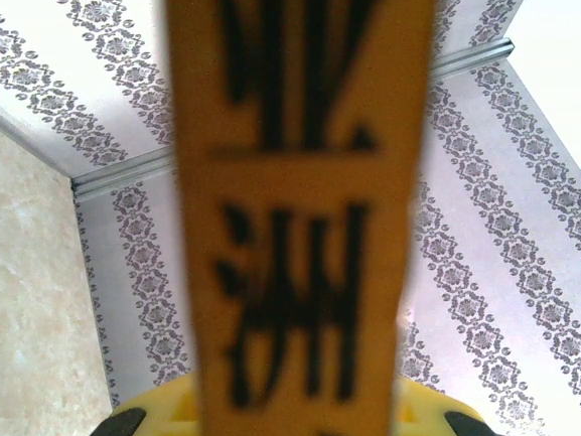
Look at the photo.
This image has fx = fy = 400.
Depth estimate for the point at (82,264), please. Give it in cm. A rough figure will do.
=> Around 66 centimetres.
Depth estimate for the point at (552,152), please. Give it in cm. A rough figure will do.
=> Around 78 centimetres.
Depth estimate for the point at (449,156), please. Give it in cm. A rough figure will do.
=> Around 79 centimetres.
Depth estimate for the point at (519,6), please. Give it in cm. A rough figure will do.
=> Around 78 centimetres.
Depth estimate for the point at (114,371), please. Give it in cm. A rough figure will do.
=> Around 70 centimetres.
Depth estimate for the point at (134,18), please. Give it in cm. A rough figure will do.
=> Around 52 centimetres.
